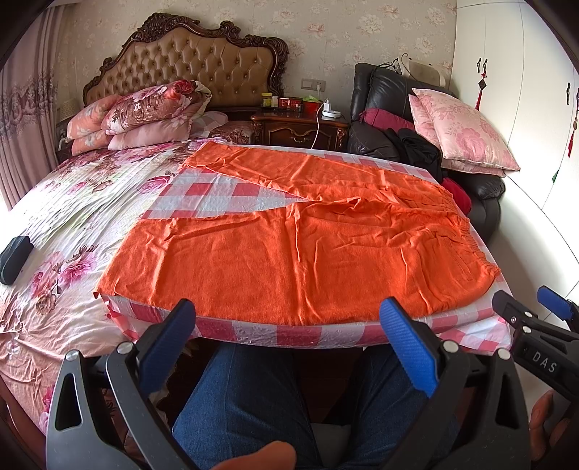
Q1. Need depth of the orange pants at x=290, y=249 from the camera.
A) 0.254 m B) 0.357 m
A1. B

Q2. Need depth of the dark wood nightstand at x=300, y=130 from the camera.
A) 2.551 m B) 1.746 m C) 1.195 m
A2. C

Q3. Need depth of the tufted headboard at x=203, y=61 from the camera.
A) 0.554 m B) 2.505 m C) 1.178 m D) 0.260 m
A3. C

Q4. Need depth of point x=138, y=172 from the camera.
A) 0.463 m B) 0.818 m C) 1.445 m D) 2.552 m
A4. B

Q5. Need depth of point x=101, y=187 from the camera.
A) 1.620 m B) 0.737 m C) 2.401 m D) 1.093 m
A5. B

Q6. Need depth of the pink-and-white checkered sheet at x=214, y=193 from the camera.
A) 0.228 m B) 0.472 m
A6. B

